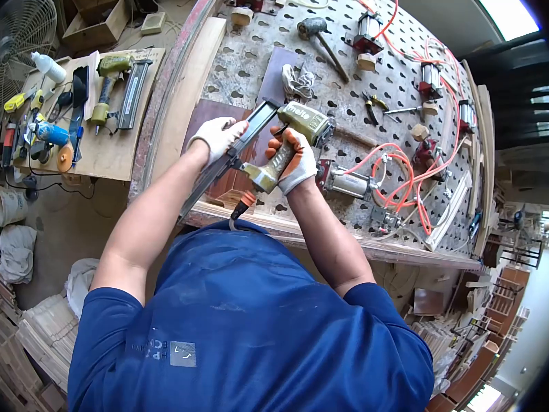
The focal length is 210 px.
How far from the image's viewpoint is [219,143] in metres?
0.37

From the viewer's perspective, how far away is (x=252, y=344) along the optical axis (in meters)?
0.17

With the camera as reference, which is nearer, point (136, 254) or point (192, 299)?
point (192, 299)

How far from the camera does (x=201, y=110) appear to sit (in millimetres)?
618

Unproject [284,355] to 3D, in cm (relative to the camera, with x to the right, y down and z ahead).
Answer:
(1.2, 13.9, 16.1)

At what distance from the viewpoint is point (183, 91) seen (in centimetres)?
56.6

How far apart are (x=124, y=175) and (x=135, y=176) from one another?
1.45 inches

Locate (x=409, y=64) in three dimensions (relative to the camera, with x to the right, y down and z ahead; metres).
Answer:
(0.734, -0.736, 0.760)

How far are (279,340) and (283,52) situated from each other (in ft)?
2.68

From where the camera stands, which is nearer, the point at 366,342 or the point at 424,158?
the point at 366,342

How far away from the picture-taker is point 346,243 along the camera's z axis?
38.2 cm

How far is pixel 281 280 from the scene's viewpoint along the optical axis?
0.917 feet

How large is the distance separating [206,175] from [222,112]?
32.4 cm

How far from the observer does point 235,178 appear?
0.68 metres

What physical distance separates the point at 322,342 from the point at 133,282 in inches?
9.79

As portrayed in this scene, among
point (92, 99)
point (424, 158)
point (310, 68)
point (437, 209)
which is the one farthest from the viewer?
point (437, 209)

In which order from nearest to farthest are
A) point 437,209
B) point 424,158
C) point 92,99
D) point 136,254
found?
point 136,254 < point 92,99 < point 424,158 < point 437,209

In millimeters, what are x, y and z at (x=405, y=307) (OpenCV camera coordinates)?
(1423, 1092, 1776)

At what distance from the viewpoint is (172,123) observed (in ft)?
1.91

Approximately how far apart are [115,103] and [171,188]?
1.699 feet

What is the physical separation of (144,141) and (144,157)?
5.2cm

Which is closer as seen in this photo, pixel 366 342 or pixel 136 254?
pixel 366 342

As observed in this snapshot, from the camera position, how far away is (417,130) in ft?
2.46
